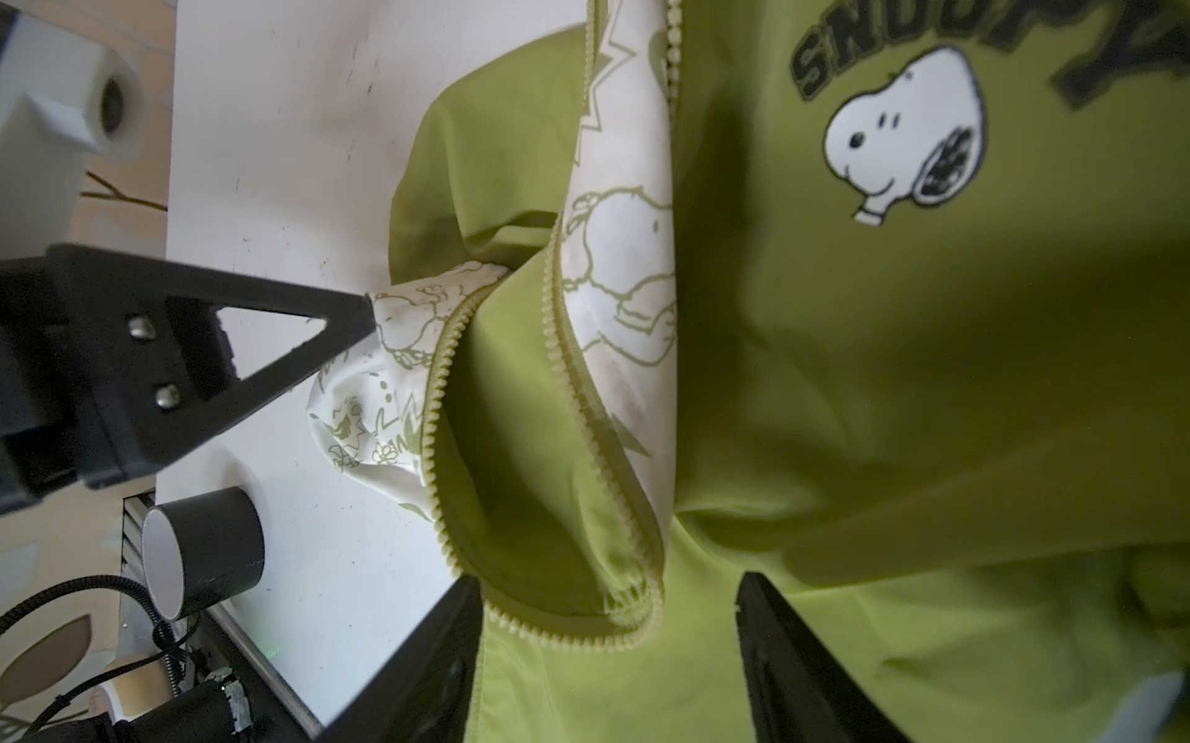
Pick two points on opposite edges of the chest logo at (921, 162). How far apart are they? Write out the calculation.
Real size ≈ 3.4 cm
Opposite edges: (885, 87), (942, 203)
Apparent size = sqrt((942 - 885)^2 + (203 - 87)^2) = 129 px
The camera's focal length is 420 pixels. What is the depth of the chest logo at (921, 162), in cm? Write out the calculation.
Depth = focal length * real size / apparent size = 420 * 3.4 / 129 = 11.1 cm
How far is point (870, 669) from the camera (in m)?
0.124
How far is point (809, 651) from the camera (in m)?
0.067
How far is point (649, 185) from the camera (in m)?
0.098
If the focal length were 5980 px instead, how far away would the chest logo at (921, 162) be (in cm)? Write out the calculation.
Depth = focal length * real size / apparent size = 5980 * 3.4 / 129 = 157.6 cm
